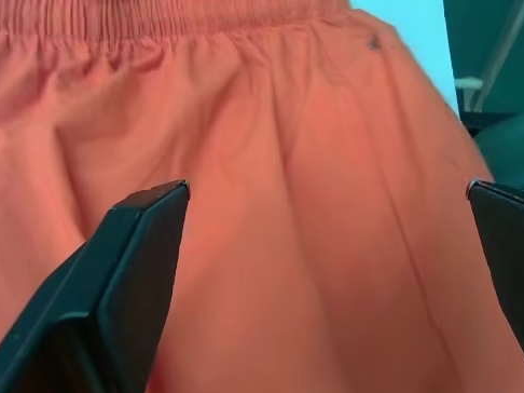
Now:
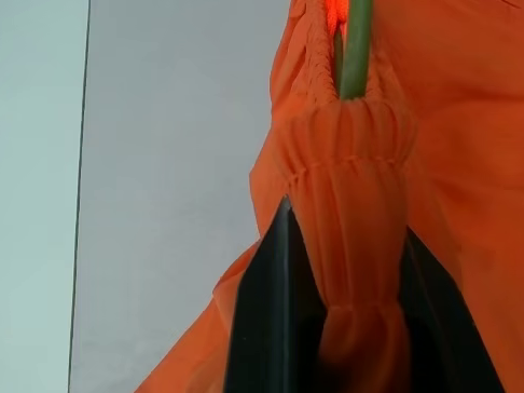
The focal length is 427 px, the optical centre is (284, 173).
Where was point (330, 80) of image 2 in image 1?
moved
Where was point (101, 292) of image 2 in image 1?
out of view
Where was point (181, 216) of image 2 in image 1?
out of view
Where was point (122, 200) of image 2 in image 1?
out of view
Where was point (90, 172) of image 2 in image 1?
out of view
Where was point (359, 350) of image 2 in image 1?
moved
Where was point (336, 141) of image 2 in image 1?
moved
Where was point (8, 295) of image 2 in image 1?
out of view
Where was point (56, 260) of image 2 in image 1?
out of view
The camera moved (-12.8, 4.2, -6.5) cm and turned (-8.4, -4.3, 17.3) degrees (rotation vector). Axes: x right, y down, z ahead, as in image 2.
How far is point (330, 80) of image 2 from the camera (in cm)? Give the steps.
Same point in image 1: it moved, so can't triangulate
Depth ≈ 7.5 cm
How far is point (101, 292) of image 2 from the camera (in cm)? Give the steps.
Same point in image 1: out of view, so can't triangulate
Depth ≈ 27.0 cm
